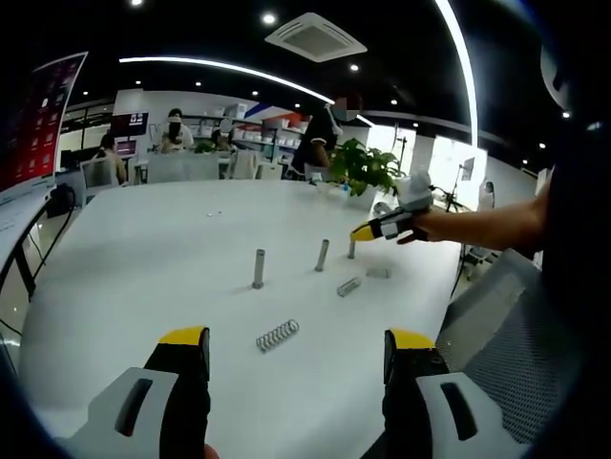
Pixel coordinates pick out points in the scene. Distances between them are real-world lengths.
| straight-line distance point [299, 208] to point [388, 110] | 523.0cm |
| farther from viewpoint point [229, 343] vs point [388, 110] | point [388, 110] |
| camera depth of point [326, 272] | 35.9cm |
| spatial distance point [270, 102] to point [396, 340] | 597.3cm |
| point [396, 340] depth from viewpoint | 8.8cm |
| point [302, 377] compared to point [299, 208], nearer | point [302, 377] |
